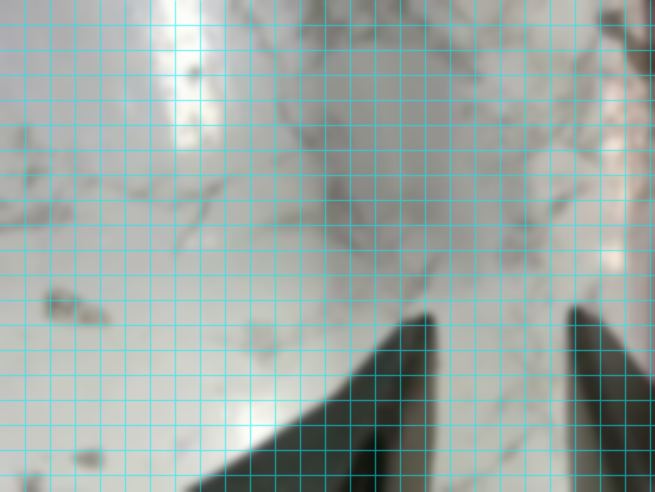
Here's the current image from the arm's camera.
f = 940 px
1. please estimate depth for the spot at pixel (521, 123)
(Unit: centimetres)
14.9 centimetres
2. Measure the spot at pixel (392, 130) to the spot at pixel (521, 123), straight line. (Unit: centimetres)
2.1 centimetres
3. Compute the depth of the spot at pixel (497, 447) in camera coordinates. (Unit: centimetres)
18.5 centimetres
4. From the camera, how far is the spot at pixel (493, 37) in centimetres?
14.2 centimetres
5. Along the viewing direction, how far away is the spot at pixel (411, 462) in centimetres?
11.0 centimetres
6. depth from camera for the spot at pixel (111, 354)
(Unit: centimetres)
17.4 centimetres
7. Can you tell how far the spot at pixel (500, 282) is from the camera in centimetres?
16.5 centimetres
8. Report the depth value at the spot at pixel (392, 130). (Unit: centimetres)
15.1 centimetres
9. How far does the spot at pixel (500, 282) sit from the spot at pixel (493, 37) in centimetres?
4.5 centimetres
